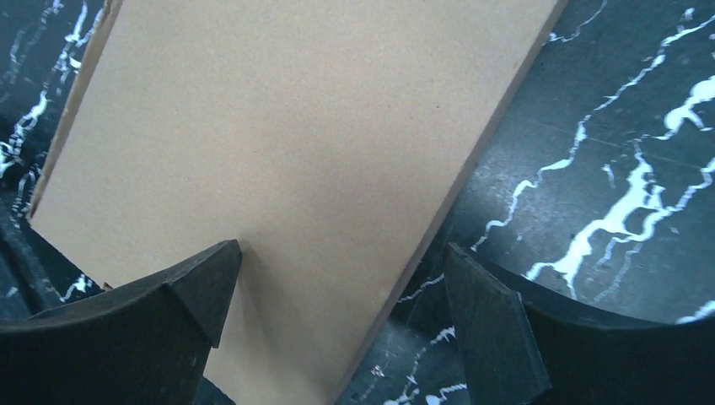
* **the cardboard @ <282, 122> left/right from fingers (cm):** 2 to the left
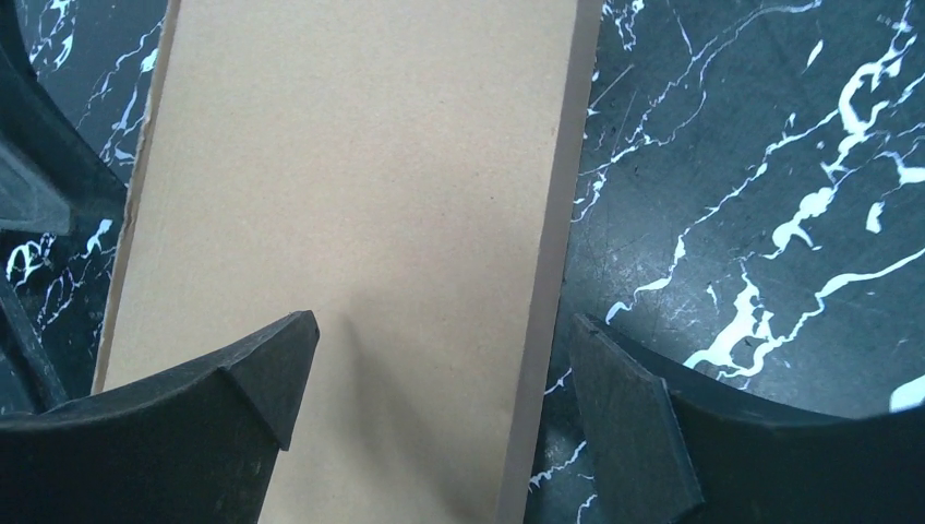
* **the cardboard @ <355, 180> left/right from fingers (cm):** 3 to the left
